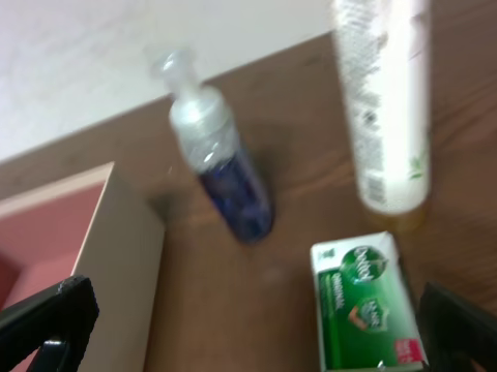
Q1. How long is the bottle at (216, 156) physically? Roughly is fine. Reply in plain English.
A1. The maximum extent of the bottle at (216, 156) is roughly 16 centimeters.

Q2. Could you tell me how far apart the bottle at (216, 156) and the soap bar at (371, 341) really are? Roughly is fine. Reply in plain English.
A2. The estimated distance from the soap bar at (371, 341) to the bottle at (216, 156) is 15 centimeters.

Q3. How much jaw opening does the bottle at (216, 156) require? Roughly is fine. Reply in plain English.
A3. Measured across, the bottle at (216, 156) comes to 4 centimeters.

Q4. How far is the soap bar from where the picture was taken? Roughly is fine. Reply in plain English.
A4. Looking through the camera, the soap bar is about 18 centimeters away.

